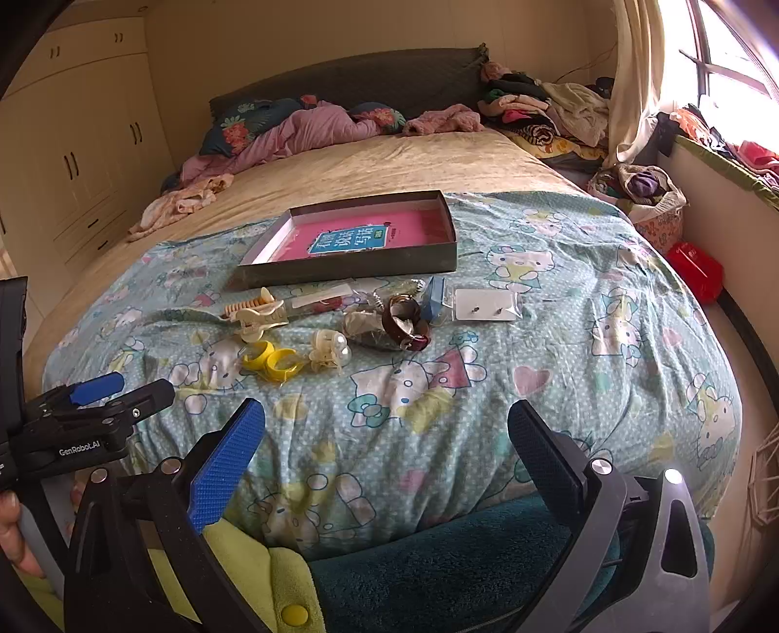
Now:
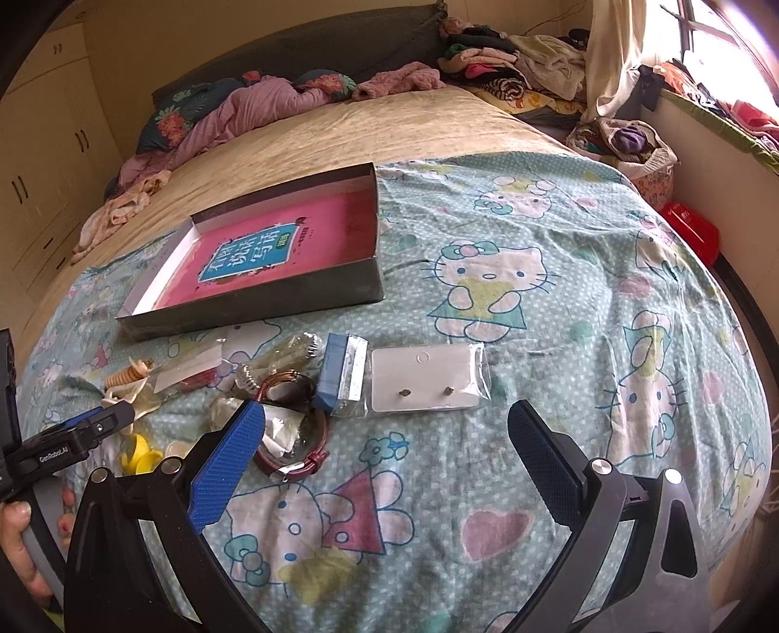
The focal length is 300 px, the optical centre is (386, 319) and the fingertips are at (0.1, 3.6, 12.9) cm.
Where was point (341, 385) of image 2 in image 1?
[442, 299]
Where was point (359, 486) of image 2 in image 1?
[451, 355]
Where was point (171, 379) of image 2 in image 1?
[307, 300]
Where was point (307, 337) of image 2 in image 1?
[414, 281]
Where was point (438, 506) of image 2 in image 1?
[498, 361]
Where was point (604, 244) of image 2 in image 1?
[595, 251]
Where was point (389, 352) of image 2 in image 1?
[465, 291]
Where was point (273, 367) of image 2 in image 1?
[395, 293]
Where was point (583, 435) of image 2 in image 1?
[576, 339]
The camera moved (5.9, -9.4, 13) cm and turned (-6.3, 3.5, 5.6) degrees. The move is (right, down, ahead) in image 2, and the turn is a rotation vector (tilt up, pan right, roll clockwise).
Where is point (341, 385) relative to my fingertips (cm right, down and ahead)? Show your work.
Same point in image 1: (442, 299)
Lens distortion: small
Without the rotation = (442, 299) rotated by (6.3, -3.5, -5.6) degrees = (420, 261)
Disparity in y = 261 - 385 = -124 px
Pixels from centre = 261 - 319 = -58 px
Depth = (focal length * move down - pixels from centre * move ahead) / disparity = (300 * (-9.4) - (-58) * 13) / (-124) = (-2820 - (-754)) / (-124) = -2066 / (-124) = 16.7 cm
Right of the camera ~ -2.6 cm
Down from the camera ~ 3.8 cm
From the fingertips = (right, down, depth) - fingertips = (-2.6, 3.8, 16.7) - (0.1, 3.6, 12.9) = (-2.7, 0.2, 3.8) cm
Between the fingers? no
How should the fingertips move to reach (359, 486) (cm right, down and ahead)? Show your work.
Same point in image 1: (451, 355)
Lens distortion: too large to triangulate
Depth by eye ~ 14.5 cm
Right of the camera ~ -1.5 cm
Down from the camera ~ 9.1 cm
From the fingertips = (right, down, depth) - fingertips = (-1.5, 9.1, 14.5) - (0.1, 3.6, 12.9) = (-1.6, 5.5, 1.6) cm
Between the fingers? no
